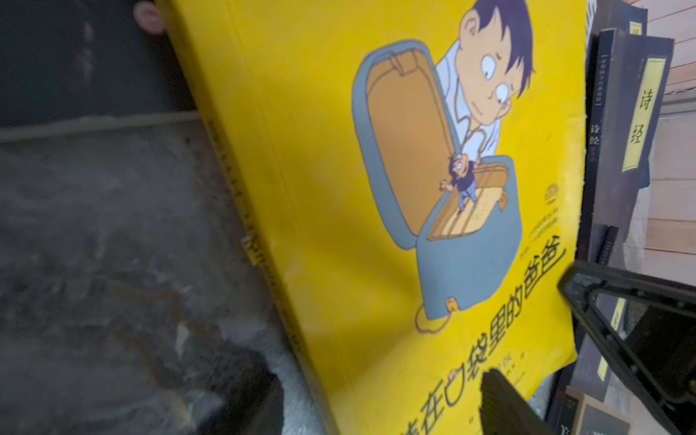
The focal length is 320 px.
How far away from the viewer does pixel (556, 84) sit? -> Roughly 0.128m.
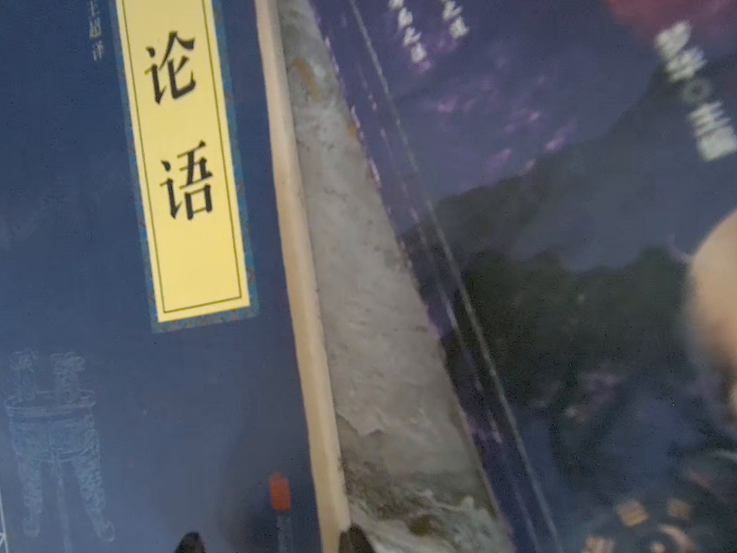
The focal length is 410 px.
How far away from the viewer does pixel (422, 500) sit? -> Roughly 0.100m.
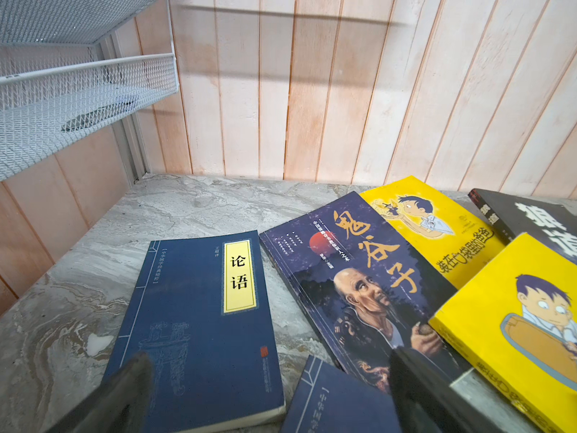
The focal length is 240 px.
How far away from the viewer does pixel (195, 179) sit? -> Roughly 0.427m.
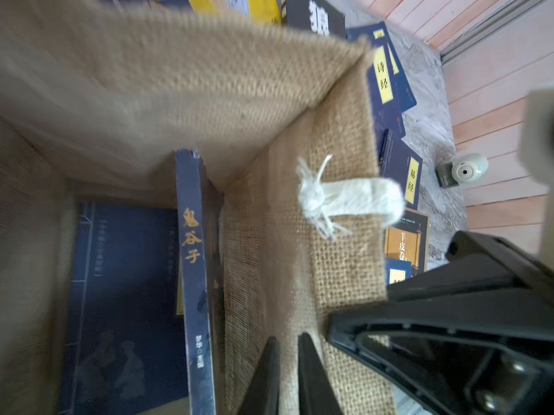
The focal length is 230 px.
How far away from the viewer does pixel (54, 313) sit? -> Roughly 0.210m.
